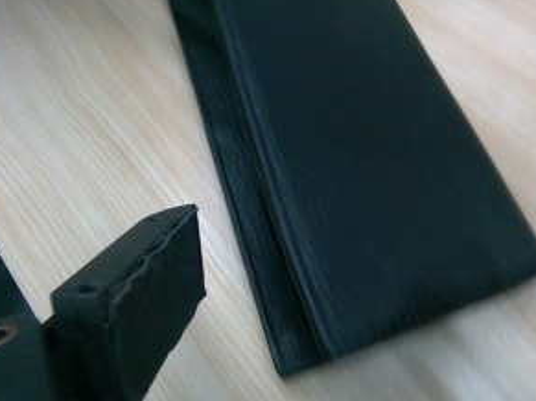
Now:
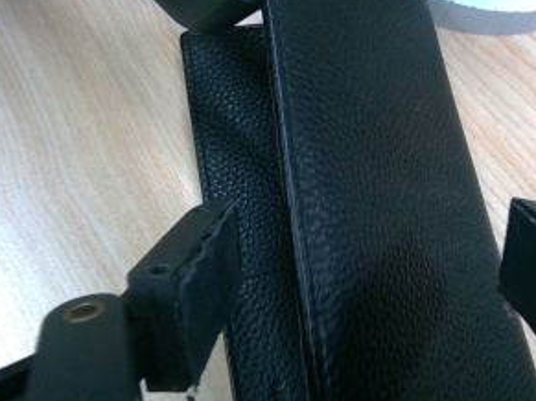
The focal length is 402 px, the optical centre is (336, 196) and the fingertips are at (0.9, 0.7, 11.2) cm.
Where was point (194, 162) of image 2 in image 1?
[186, 70]
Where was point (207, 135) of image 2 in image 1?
[192, 40]
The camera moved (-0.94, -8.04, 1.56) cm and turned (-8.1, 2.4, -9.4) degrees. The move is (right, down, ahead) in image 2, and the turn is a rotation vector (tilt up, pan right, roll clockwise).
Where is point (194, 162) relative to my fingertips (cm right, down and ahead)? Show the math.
Match in image 1: (186, 70)
Lens distortion: small
Corrected for the turn = (186, 70) rotated by (8.1, -2.4, 9.4) degrees = (186, -25)
Disparity in y = -25 - 162 = -187 px
Pixels from centre = -25 - 196 = -221 px
Depth = (focal length × move down - pixels from centre × move ahead) / disparity = (402 × (-8.04) - (-221) × 1.56) / (-187) = (-3232.08 - (-344.76)) / (-187) = -2887.32 / (-187) = 15.4 cm
Right of the camera = (x - centre x) × depth / focal length = (194 - 336) × 15.4 / 402 = -5.4 cm
Down from the camera = (y - centre y) × depth / focal length = (162 - 196) × 15.4 / 402 = -1.3 cm
Offset = (right, down, depth) - fingertips = (-5.4, -1.3, 15.4) - (0.9, 0.7, 11.2) = (-6.3, -2.0, 4.2) cm
Between the fingers? no
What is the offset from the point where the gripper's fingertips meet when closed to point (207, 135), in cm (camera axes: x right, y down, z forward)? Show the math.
Match in image 1: (192, 40)
Lens distortion: small
Corrected for the turn = (192, 40) rotated by (8.1, -2.4, 9.4) degrees = (196, -58)
Disparity in y = -58 - 135 = -193 px
Pixels from centre = -58 - 196 = -254 px
Depth = (focal length × move down - pixels from centre × move ahead) / disparity = (402 × (-8.04) - (-254) × 1.56) / (-193) = (-3232.08 - (-396.24)) / (-193) = -2835.84 / (-193) = 14.7 cm
Right of the camera = (x - centre x) × depth / focal length = (207 - 336) × 14.7 / 402 = -4.7 cm
Down from the camera = (y - centre y) × depth / focal length = (135 - 196) × 14.7 / 402 = -2.2 cm
Offset = (right, down, depth) - fingertips = (-4.7, -2.2, 14.7) - (0.9, 0.7, 11.2) = (-5.6, -2.9, 3.5) cm
Between the fingers? no
